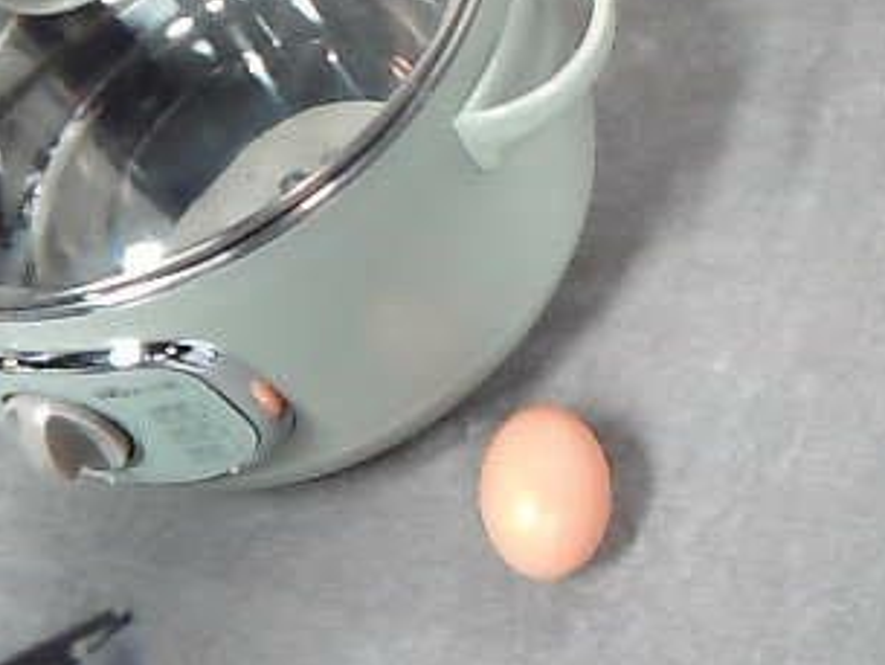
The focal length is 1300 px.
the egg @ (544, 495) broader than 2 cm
yes

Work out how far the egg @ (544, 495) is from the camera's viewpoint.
Maybe 40.8 cm.

